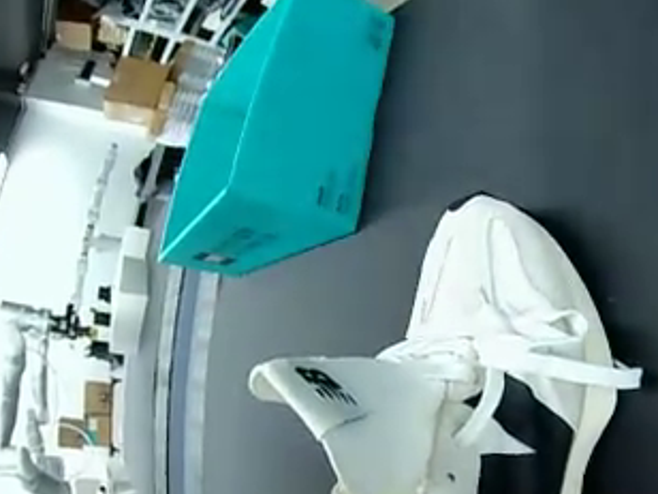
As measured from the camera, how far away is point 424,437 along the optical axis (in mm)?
163

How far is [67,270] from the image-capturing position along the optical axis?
3611 millimetres

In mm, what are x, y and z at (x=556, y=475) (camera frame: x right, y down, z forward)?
(105, 106, 171)

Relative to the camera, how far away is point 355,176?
45.7 cm

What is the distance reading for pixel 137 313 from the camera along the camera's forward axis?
1892 mm

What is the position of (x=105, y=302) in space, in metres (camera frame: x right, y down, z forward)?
(-1.998, 0.365, 3.624)

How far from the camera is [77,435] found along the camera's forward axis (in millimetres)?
3329

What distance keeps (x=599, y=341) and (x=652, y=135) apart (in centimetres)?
13.1

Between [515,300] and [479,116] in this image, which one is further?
[479,116]

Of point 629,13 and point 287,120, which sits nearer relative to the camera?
point 629,13

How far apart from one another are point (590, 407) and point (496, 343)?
6.5 cm

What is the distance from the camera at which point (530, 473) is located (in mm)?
167

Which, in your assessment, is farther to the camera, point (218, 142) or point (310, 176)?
point (218, 142)

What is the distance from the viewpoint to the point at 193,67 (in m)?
2.687

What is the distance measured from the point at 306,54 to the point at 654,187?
0.359m

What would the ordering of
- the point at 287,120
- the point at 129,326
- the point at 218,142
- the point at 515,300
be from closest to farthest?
the point at 515,300, the point at 287,120, the point at 218,142, the point at 129,326

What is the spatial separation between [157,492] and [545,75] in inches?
57.03

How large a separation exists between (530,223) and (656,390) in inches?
4.46

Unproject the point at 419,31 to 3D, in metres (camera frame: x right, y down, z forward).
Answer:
(0.086, -0.252, 0.469)

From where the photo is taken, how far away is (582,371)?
16.0cm

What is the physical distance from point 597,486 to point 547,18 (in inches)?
13.75

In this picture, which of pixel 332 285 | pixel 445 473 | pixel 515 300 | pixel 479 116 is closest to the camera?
pixel 445 473

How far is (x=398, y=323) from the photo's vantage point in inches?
14.17
